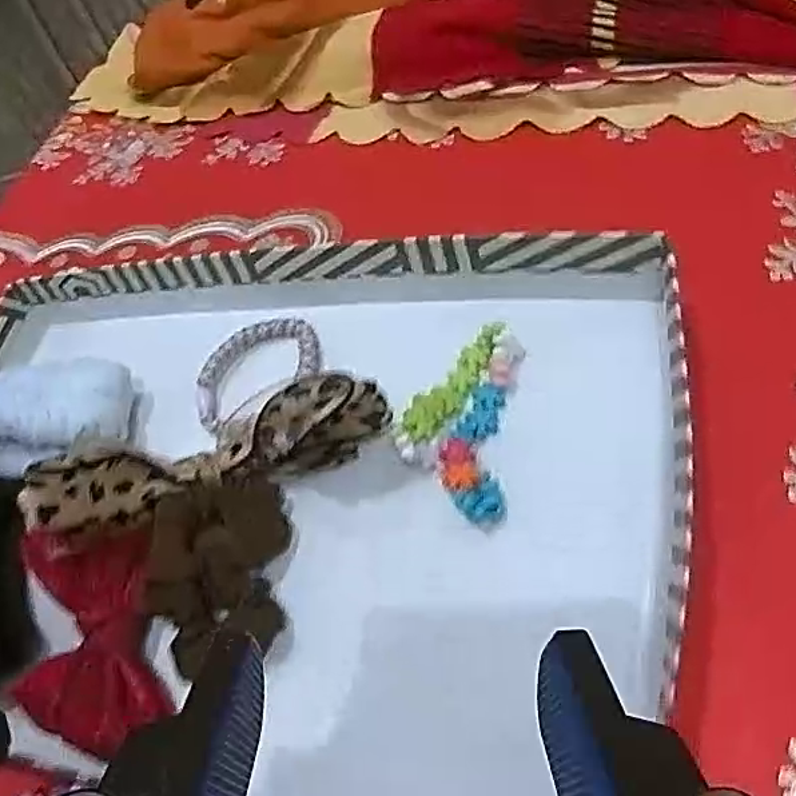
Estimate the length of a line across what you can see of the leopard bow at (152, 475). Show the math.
Physical size ~ 13.8 cm
Edge pixels: (24, 518), (385, 398)
Apparent size = sqrt((385 - 24)**2 + (518 - 398)**2) = 380 px
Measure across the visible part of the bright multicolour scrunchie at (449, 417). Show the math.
Physical size ~ 3.7 cm
Edge pixels: (401, 414), (497, 426)
Apparent size = sqrt((497 - 401)**2 + (426 - 414)**2) = 97 px
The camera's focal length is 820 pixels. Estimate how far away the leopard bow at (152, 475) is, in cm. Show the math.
Depth = focal length * physical size / apparent size = 820 * 13.8 / 380 = 29.8 cm
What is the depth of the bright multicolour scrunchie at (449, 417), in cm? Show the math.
Depth = focal length * physical size / apparent size = 820 * 3.7 / 97 = 31.3 cm
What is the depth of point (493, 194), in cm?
39.2
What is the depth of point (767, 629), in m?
0.245
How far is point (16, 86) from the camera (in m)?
0.875
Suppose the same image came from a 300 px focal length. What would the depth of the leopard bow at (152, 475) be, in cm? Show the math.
Depth = focal length * physical size / apparent size = 300 * 13.8 / 380 = 10.9 cm
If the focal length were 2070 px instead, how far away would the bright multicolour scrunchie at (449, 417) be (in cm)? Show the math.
Depth = focal length * physical size / apparent size = 2070 * 3.7 / 97 = 79.0 cm
